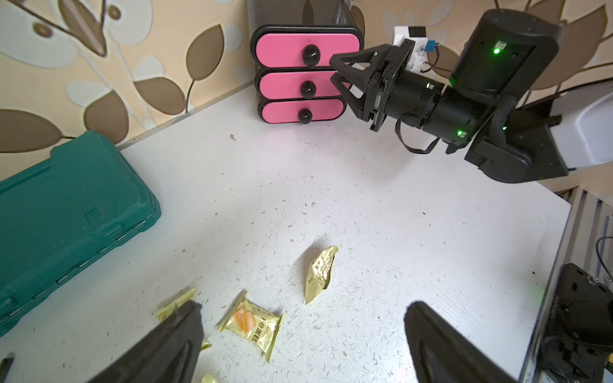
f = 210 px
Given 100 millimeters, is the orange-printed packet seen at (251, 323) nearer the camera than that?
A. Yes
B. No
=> B
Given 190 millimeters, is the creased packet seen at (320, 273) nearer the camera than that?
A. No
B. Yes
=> A
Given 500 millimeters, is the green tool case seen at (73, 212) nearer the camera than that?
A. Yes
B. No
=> A
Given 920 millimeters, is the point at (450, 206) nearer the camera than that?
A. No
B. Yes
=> B
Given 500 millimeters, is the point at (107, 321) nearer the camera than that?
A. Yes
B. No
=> A
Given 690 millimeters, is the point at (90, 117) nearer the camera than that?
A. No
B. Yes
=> B
